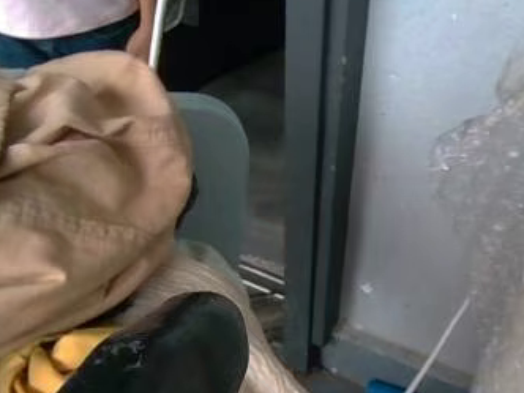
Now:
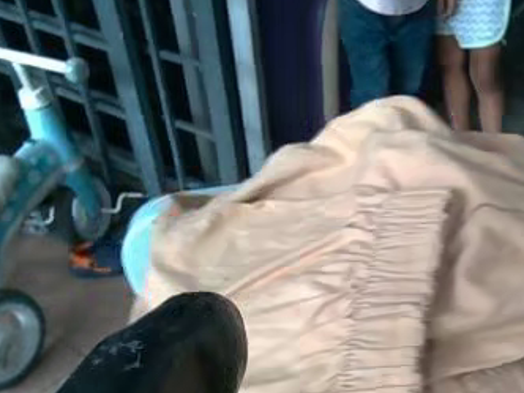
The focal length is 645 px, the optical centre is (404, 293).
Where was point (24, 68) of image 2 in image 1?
out of view
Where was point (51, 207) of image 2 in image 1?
out of view
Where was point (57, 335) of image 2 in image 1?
out of view
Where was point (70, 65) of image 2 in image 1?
out of view
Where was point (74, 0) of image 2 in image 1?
out of view
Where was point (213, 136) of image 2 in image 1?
out of view
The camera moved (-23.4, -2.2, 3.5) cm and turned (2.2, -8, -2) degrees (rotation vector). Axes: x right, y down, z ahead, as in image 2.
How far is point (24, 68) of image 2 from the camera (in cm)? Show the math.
Match in image 1: out of view, so can't triangulate
Depth ~ 103.4 cm
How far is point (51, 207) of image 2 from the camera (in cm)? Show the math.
Match in image 1: out of view, so can't triangulate
Depth ~ 113.5 cm
